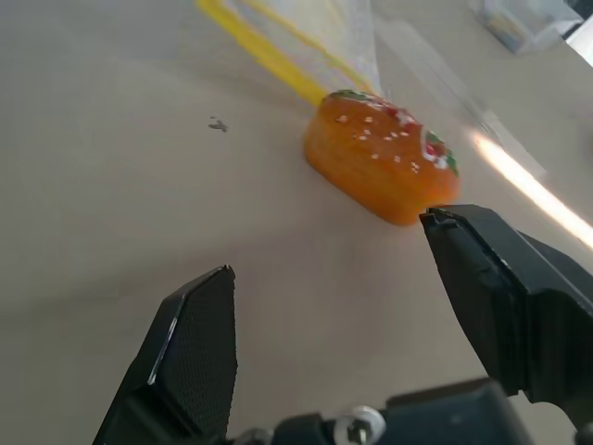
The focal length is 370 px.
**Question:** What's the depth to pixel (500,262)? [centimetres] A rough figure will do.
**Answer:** 6

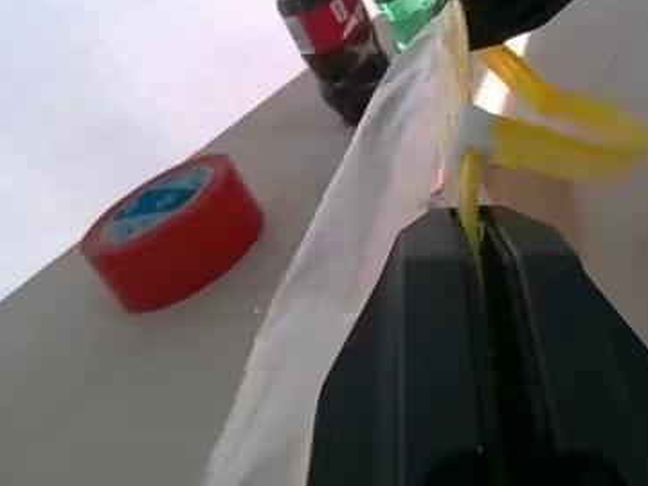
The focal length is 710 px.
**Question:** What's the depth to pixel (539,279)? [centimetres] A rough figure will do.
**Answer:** 7

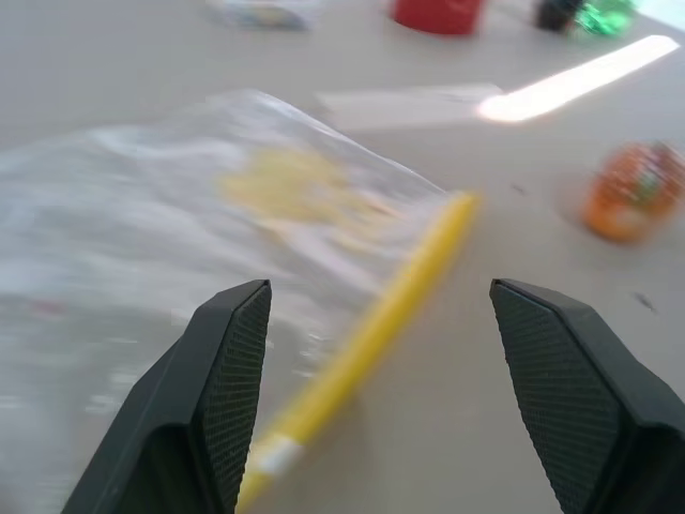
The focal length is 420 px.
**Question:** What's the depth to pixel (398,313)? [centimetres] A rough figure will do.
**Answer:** 17

